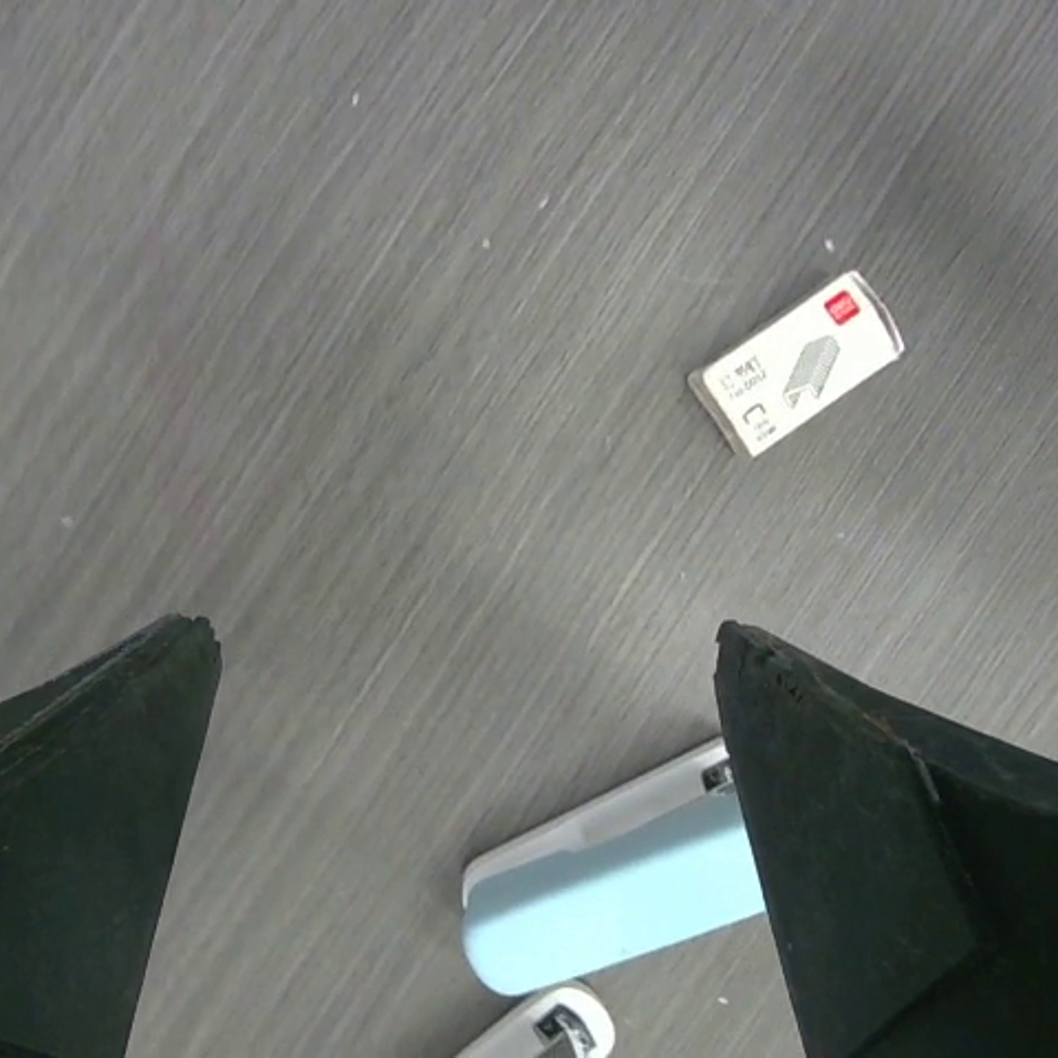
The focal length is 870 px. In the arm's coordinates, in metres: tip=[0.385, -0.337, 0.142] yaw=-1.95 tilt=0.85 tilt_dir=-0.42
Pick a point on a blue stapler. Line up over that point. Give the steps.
Blue stapler: at (624, 893)
Where the gripper would land: (449, 579)
Error right in the image ≈ 0.047 m
Error up in the image ≈ -0.083 m
Image right, in the arm's axes = (cos(yaw), sin(yaw)) = (cos(-1.95), sin(-1.95)) = (-0.370, -0.929)
Image up, in the arm's axes = (-sin(yaw), cos(yaw)) = (0.929, -0.370)
Move = error right × image right + error up × image up = 0.047 × (-0.370, -0.929) + (-0.083) × (0.929, -0.370) = (-0.094, -0.013) m
Goal = tip + move = (0.385, -0.337) + (-0.094, -0.013) = (0.291, -0.350) m
Distance to move = √((-0.094)² + (-0.013)²) = 0.095 m
Already lined up (within 0.02 m)? 0.095 ≥ 0.02, so no
